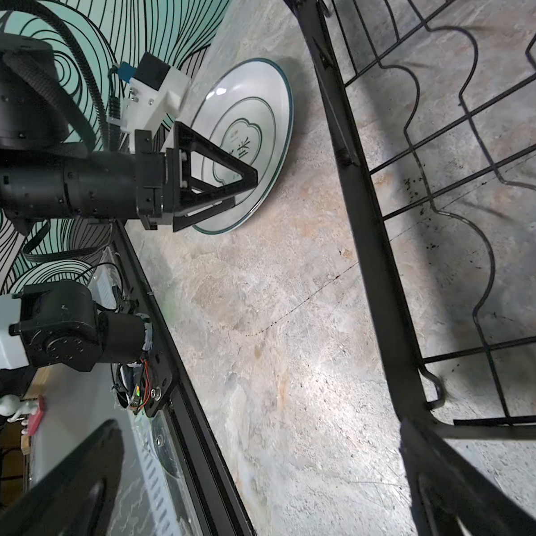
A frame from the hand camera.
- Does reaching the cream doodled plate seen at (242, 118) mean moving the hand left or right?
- Left
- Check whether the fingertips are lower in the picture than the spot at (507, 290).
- Yes
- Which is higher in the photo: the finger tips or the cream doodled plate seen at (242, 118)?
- The cream doodled plate seen at (242, 118)
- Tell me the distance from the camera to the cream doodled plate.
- 38.3 cm
